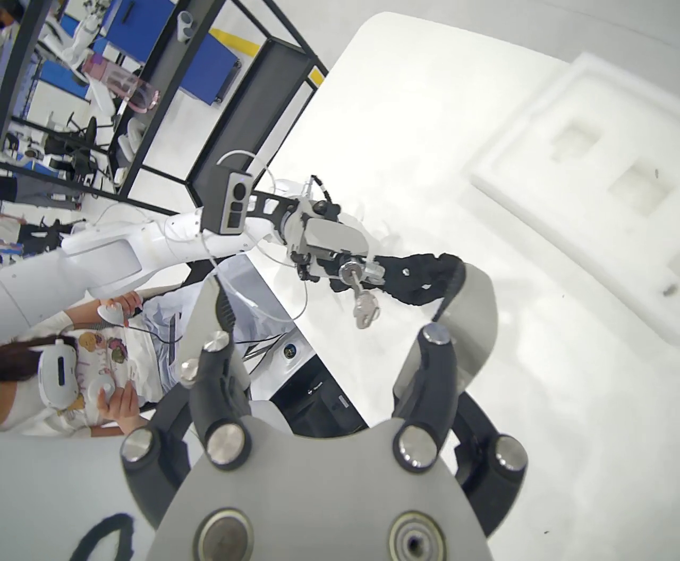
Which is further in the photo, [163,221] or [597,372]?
[163,221]

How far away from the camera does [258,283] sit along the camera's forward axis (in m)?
0.654

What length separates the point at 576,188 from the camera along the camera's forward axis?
0.942 feet

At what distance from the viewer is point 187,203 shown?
2.028 m

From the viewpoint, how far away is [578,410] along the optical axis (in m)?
0.280

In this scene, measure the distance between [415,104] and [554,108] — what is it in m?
0.215

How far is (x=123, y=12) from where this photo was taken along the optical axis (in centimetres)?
118.1

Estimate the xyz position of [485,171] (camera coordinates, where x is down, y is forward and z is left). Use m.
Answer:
(-0.134, 0.333, -0.207)

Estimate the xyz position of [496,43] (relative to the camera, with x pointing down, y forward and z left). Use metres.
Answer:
(-0.358, 0.364, -0.260)

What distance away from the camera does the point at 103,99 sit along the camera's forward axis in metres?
2.182

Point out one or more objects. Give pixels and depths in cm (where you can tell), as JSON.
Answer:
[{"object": "foam tray", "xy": [583, 176], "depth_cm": 28.4}, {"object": "cylinder", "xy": [351, 273], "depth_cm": 19.7}, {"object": "key", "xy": [364, 309]}]

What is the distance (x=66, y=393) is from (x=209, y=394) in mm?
855

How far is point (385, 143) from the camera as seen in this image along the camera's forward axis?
46.3 cm

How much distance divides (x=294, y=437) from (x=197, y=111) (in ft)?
9.358

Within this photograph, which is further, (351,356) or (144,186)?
(144,186)

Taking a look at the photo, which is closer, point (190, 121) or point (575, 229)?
point (575, 229)

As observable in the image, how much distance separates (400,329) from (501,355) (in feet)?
0.474

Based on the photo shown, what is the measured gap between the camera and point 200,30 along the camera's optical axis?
0.639 m
